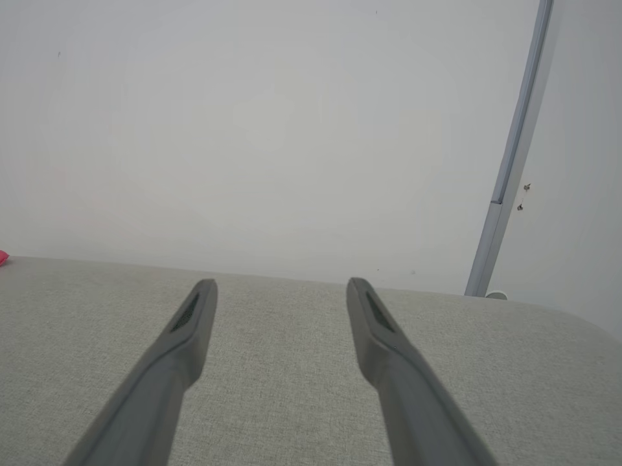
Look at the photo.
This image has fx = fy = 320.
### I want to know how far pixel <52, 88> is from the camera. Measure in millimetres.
521 millimetres.

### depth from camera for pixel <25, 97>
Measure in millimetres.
528 millimetres.

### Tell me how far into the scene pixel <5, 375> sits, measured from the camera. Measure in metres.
0.26 metres.

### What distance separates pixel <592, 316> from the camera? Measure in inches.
27 inches.

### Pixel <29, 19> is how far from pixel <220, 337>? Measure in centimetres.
64 centimetres.

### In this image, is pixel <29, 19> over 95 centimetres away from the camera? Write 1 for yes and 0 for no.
0

